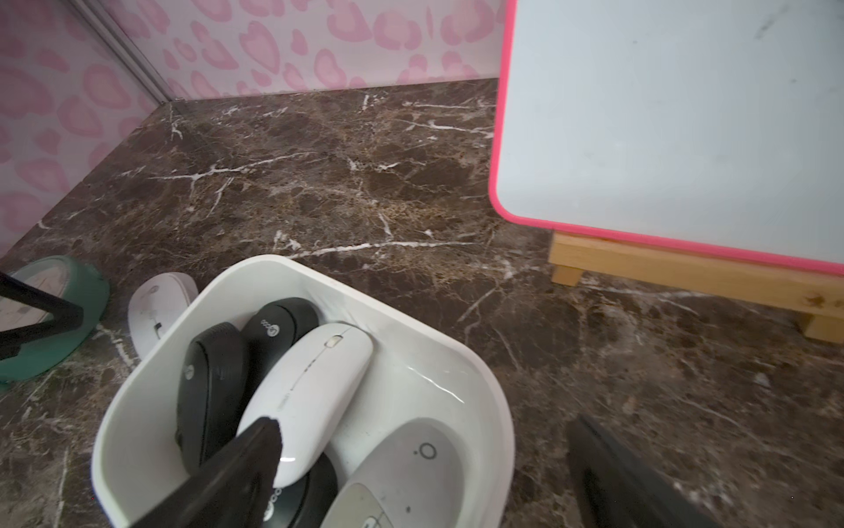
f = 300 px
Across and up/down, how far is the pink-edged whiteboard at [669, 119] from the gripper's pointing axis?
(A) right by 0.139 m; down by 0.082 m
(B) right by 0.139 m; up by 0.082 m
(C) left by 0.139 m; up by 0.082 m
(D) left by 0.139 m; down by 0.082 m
(B)
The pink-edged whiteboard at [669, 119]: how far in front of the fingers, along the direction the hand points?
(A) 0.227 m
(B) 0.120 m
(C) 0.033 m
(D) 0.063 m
(B)
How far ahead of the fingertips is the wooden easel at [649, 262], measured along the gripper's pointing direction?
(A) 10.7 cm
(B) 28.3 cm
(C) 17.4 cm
(A)
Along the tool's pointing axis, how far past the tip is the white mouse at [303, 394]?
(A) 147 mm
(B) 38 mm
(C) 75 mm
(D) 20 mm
(C)
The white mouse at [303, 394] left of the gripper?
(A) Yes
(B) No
(A)
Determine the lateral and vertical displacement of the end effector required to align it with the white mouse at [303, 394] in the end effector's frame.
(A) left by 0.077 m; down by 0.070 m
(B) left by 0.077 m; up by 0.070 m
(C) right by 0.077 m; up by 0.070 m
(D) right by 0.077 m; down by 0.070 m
(A)
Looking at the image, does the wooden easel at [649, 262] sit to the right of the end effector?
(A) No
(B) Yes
(B)
